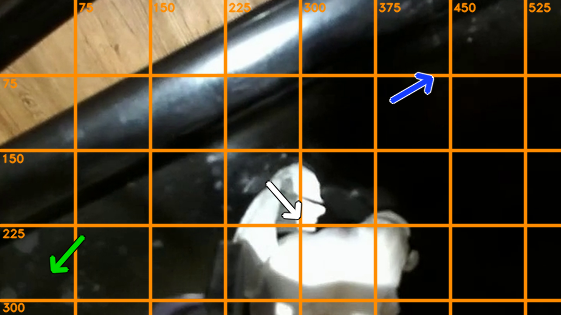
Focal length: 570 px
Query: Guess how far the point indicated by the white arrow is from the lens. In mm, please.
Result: 166 mm.
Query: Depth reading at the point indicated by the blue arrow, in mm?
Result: 165 mm.
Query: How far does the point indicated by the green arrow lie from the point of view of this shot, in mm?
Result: 184 mm.
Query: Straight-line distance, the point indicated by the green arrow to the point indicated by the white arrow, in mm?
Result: 84 mm.
